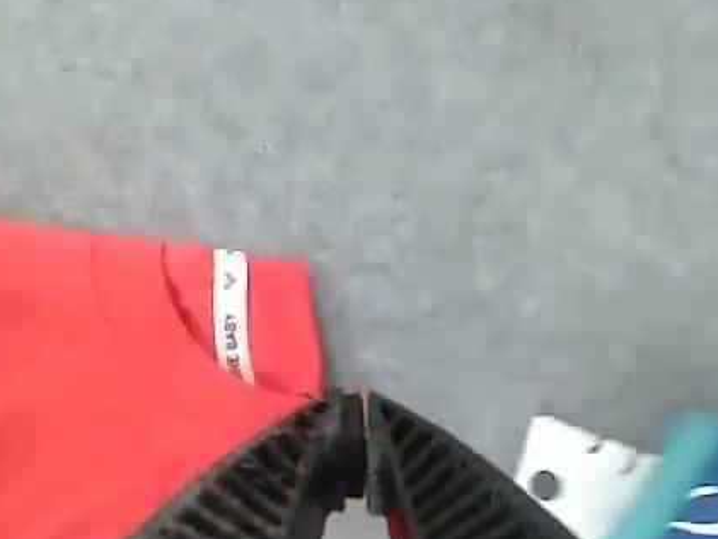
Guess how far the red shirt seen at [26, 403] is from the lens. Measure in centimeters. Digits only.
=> 24.9
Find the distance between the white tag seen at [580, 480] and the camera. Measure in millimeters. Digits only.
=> 247
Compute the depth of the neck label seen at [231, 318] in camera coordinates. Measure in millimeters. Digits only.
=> 254
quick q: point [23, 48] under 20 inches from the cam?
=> Yes
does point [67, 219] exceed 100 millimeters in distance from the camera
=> Yes
